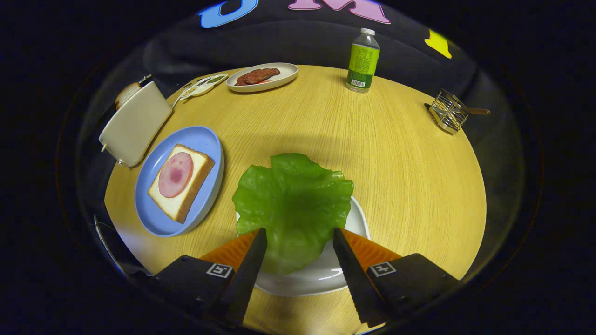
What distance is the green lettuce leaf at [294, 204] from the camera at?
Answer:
15.2 cm.
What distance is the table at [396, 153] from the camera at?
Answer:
21.7 cm.
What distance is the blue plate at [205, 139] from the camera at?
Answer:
21.5 cm.
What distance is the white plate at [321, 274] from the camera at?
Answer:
13.2 cm.
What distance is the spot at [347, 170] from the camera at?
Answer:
20.2 cm.
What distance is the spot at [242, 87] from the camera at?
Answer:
27.8 cm.
